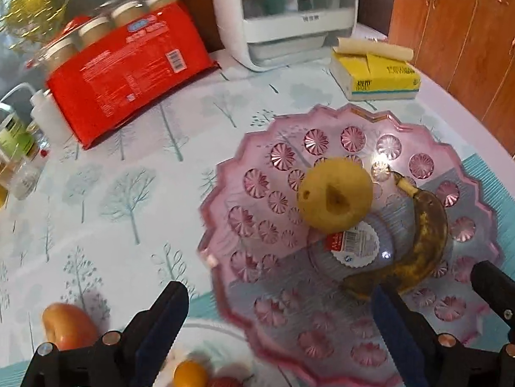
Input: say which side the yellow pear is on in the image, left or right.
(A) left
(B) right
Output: B
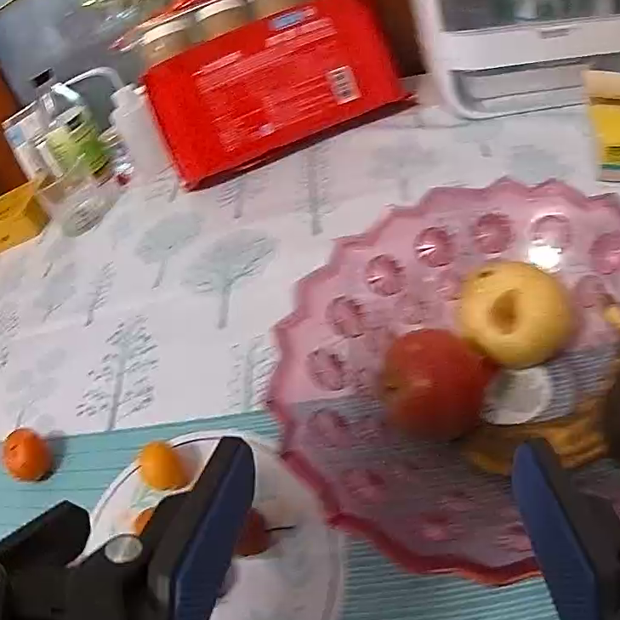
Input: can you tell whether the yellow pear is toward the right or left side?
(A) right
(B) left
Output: A
